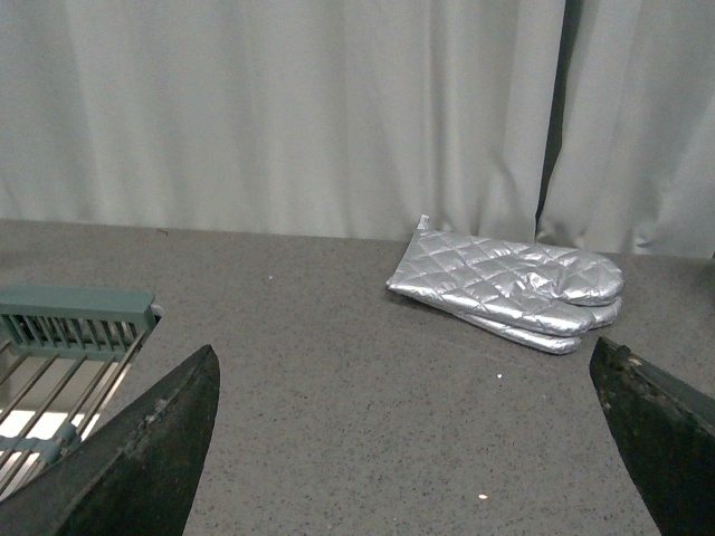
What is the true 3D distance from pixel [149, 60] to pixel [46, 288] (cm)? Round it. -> about 30 centimeters
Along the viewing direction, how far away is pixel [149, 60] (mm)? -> about 554 millimeters
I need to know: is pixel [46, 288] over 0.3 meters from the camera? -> yep
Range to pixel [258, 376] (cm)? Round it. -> about 43 centimeters
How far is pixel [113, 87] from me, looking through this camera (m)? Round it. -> about 0.57 meters
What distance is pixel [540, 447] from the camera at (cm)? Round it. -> about 38 centimeters
